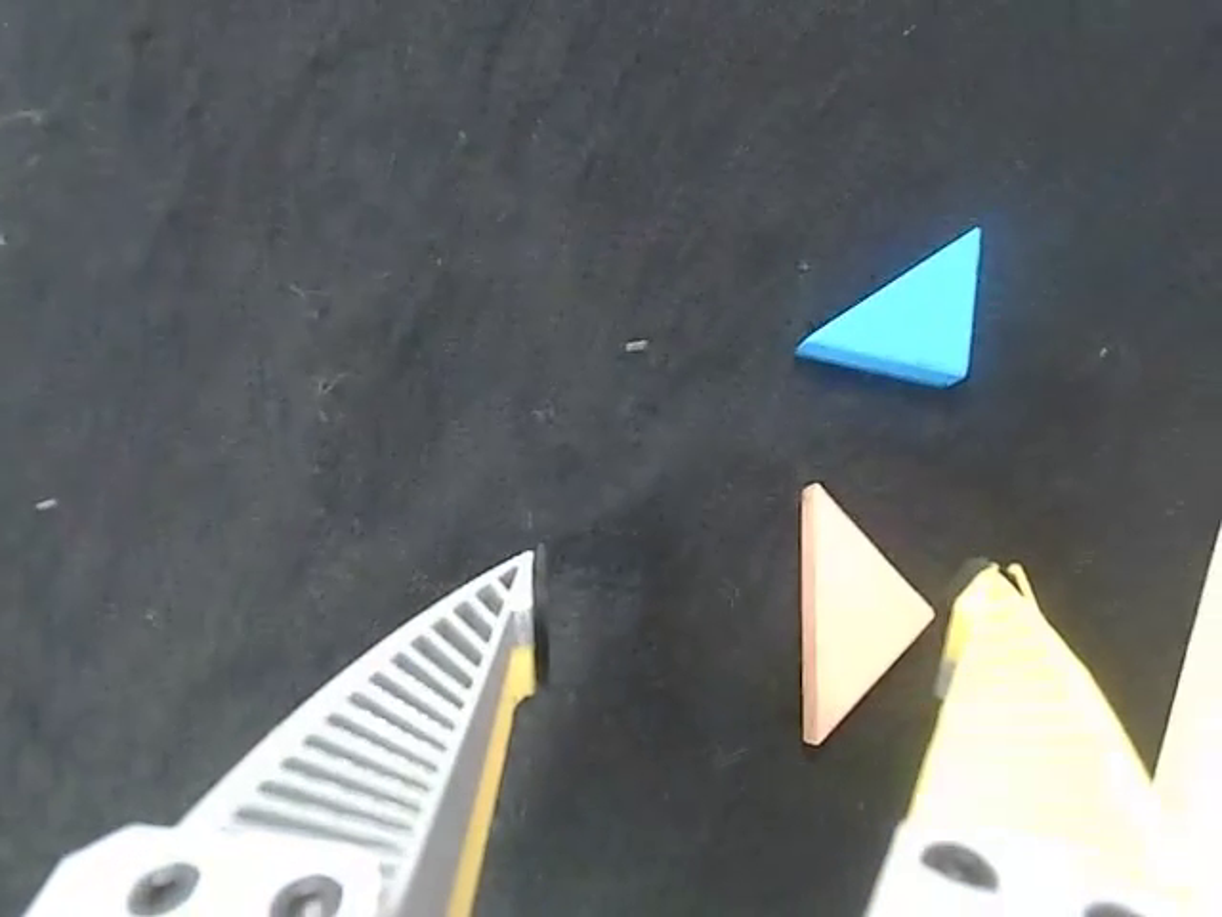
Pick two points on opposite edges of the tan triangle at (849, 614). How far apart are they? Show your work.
True size ~ 2.6 cm
Edges: (801, 615), (935, 613)
Size in pixels = sqrt((935 - 801)**2 + (615 - 613)**2) = 134 px
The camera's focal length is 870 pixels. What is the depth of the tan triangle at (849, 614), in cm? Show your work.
Depth = focal length * true size / size in pixels = 870 * 2.6 / 134 = 16.9 cm
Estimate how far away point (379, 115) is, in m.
0.178
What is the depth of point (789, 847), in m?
0.164
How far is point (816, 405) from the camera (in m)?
0.179
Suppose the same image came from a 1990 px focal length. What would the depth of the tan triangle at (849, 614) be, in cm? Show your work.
Depth = focal length * true size / size in pixels = 1990 * 2.6 / 134 = 38.6 cm
